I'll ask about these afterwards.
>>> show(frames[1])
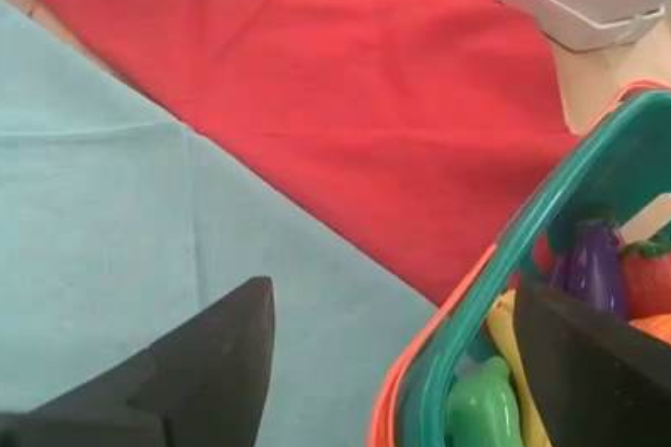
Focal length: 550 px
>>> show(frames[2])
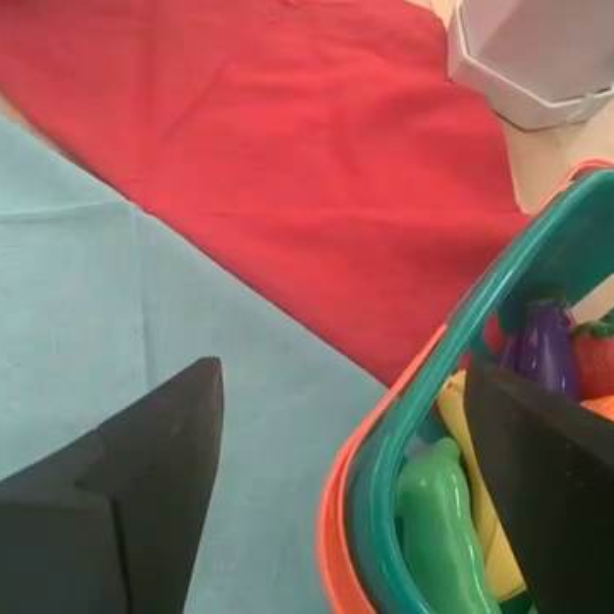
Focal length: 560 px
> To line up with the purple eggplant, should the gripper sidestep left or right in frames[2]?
Right.
